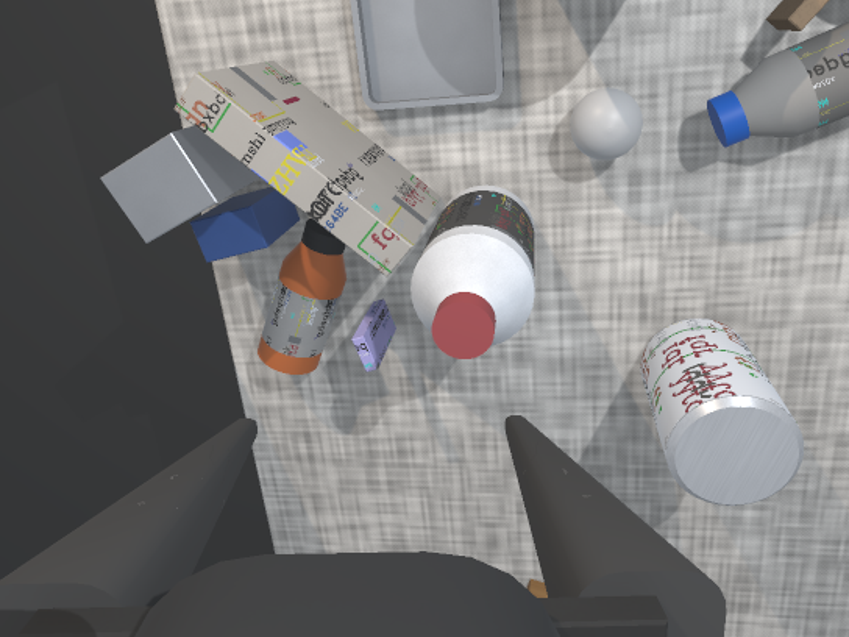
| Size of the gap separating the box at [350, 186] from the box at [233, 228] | 3.9 centimetres |
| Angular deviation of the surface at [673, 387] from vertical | 0 degrees |
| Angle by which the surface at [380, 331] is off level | 90 degrees |
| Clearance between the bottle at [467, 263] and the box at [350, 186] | 0.7 centimetres |
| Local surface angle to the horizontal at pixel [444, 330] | 0 degrees |
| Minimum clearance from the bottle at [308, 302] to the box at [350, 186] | 3.2 centimetres |
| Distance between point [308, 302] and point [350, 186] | 11.7 centimetres |
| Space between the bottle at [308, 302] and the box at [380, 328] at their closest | 2.1 centimetres |
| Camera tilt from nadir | 26 degrees |
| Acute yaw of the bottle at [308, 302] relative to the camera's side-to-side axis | 71 degrees |
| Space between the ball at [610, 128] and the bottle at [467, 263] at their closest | 5.2 centimetres |
